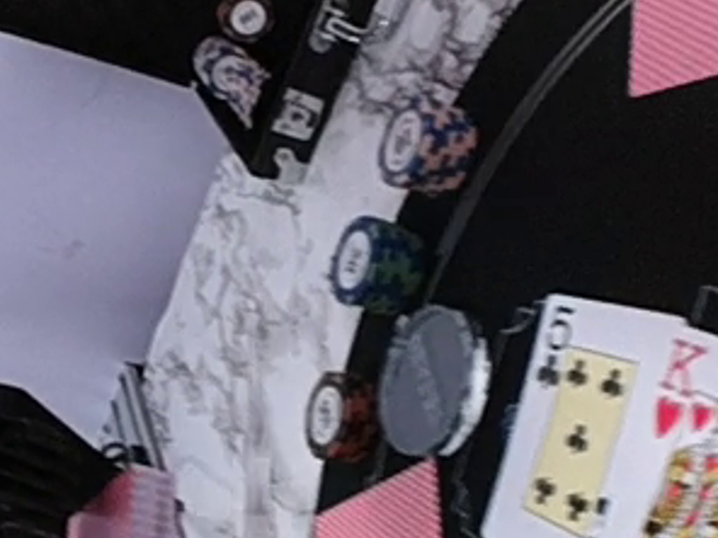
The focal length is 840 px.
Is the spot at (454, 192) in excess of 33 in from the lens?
no
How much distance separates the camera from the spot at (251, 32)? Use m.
0.600 m
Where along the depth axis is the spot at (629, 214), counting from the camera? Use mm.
263 mm
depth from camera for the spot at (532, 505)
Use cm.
26.7 cm
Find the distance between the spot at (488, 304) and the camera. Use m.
0.316 m
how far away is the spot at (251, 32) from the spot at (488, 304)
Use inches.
14.3 in
